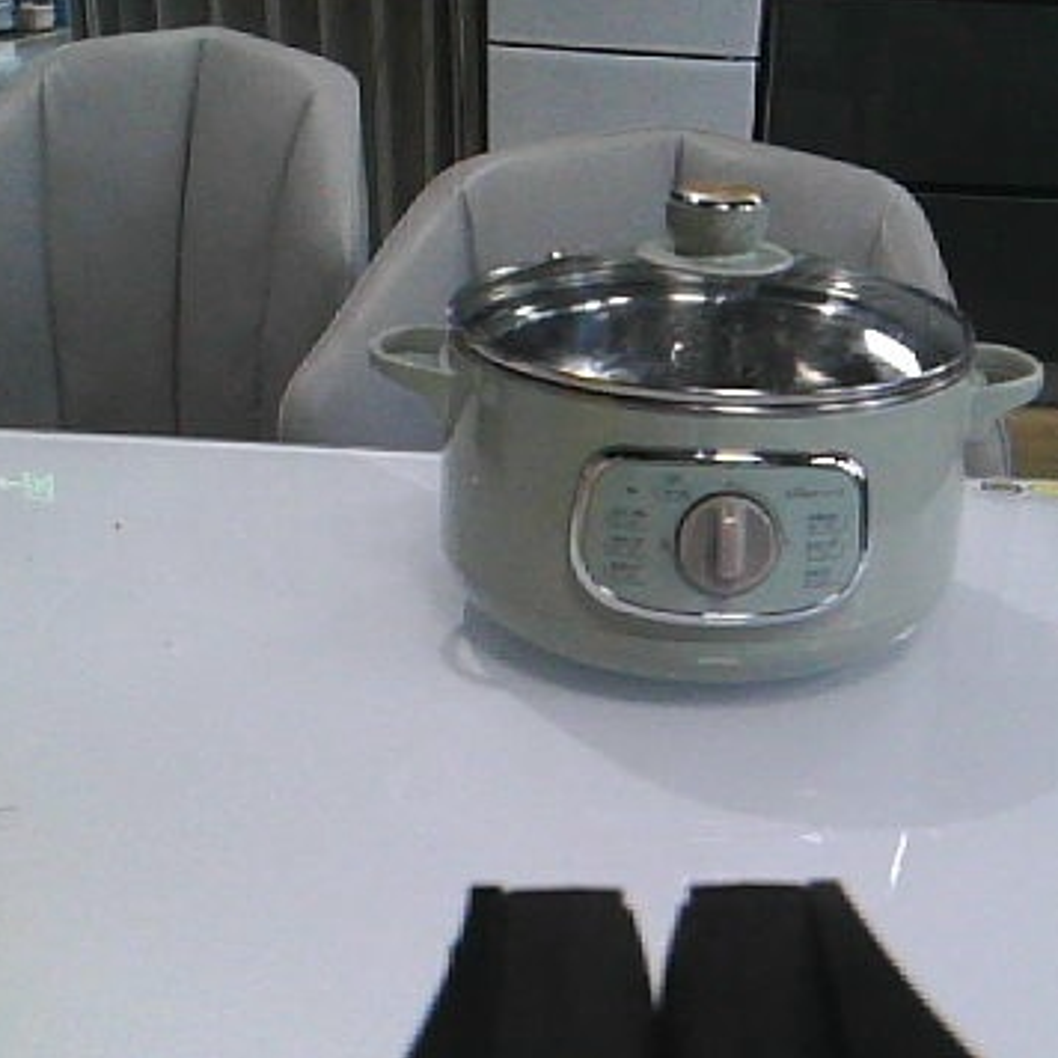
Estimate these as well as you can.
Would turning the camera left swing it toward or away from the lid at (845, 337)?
Away from.

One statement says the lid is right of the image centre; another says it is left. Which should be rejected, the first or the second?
The second.

